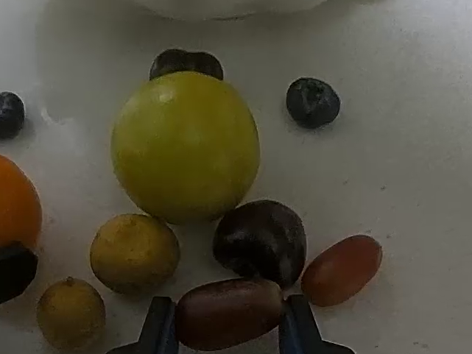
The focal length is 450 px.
Determine the physical width of the yellow-green fruit @ (186, 134). Answer in centimeters.
Answer:
4.5 cm
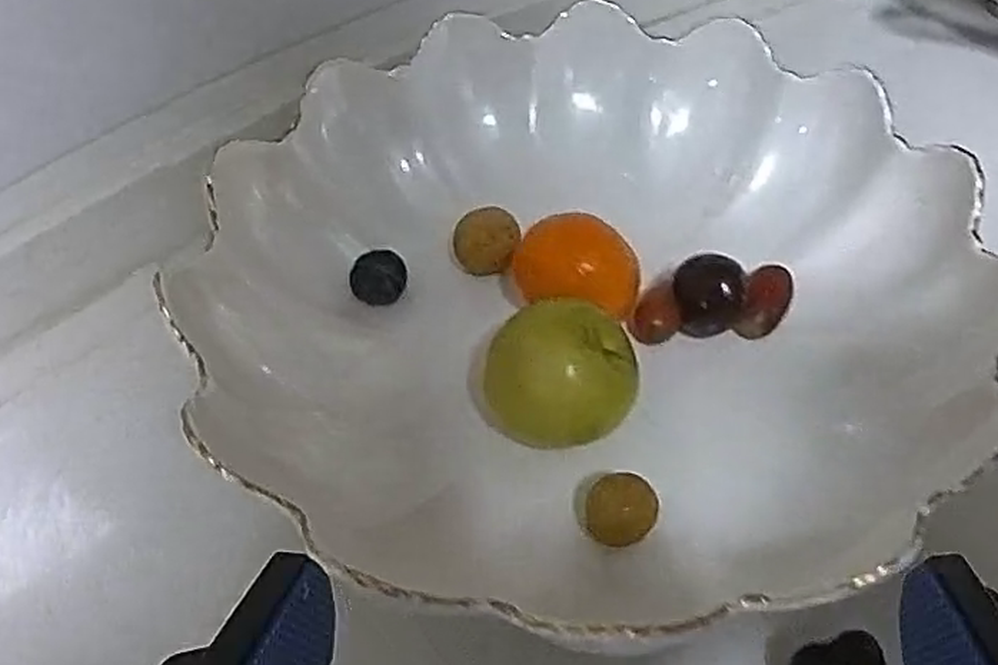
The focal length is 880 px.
Determine the physical width of the green apple. Answer in centimeters.
Answer:
4.9 cm
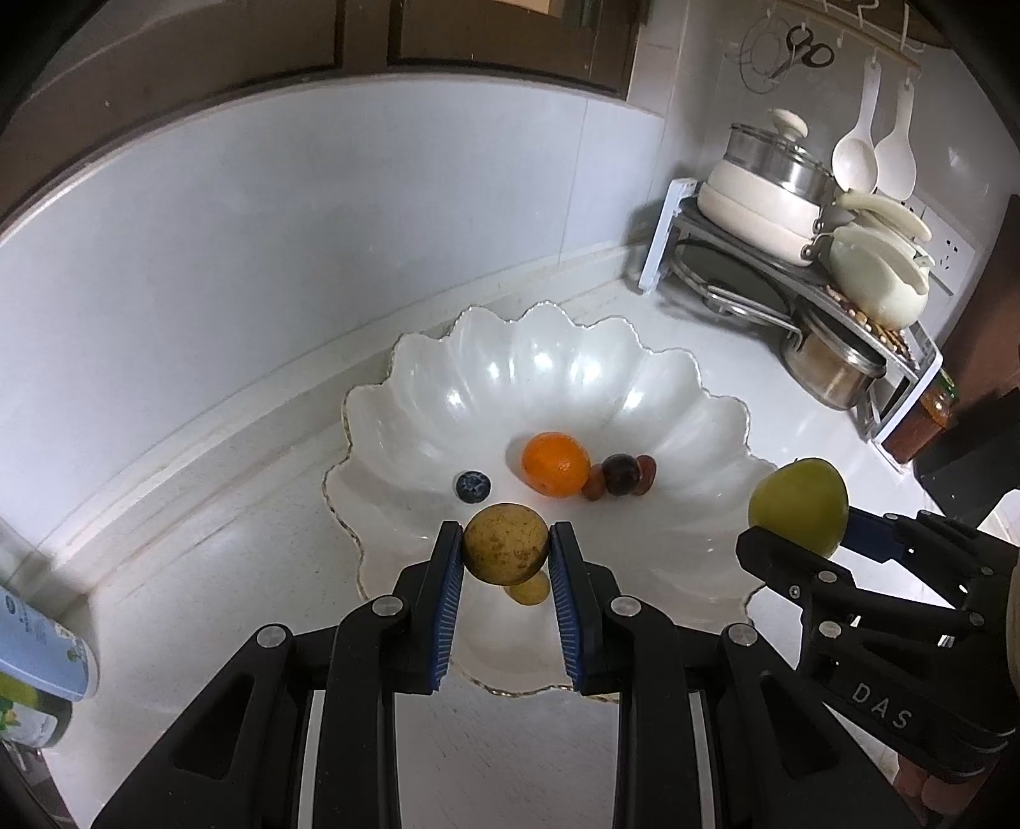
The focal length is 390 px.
Determine the physical width of the round orange citrus fruit @ (554, 462). Answer in centimeters.
Answer:
4.5 cm
